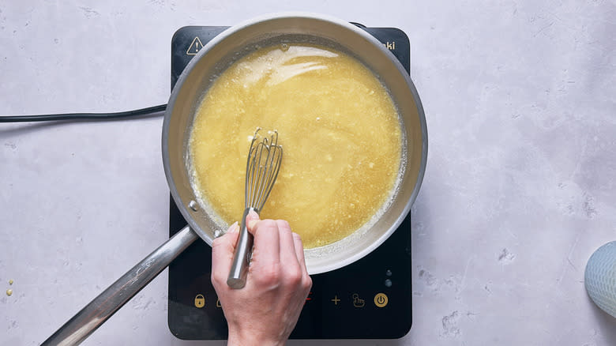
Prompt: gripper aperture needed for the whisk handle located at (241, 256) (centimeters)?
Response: 1.5

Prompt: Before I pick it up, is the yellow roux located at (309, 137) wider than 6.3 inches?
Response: Yes

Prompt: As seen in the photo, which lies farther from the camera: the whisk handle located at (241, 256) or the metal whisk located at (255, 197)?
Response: metal whisk

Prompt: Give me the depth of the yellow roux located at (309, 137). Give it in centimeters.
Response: 75.3

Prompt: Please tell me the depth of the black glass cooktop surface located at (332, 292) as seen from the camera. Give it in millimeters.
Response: 780

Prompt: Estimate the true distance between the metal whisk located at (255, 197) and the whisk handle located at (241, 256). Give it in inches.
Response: 5.0

